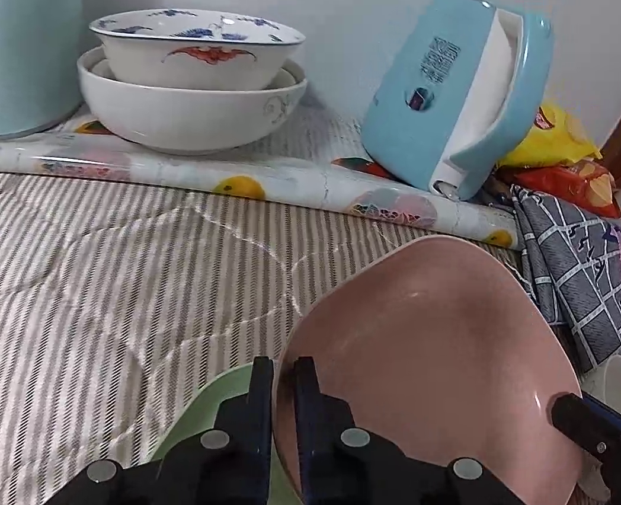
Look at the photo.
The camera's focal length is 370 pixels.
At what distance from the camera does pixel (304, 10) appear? 33.5 cm
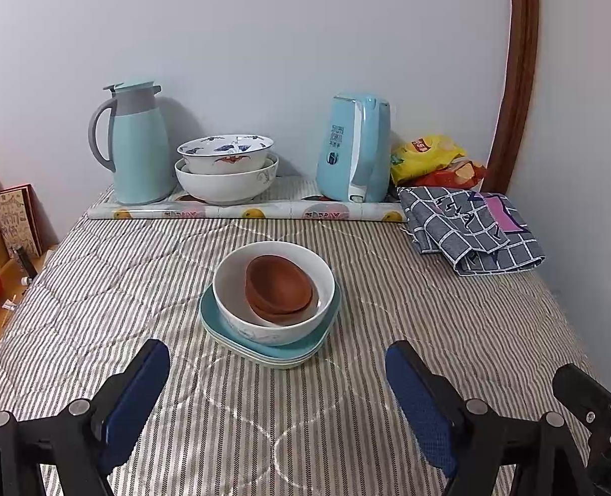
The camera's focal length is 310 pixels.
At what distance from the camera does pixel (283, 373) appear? 30.0 cm
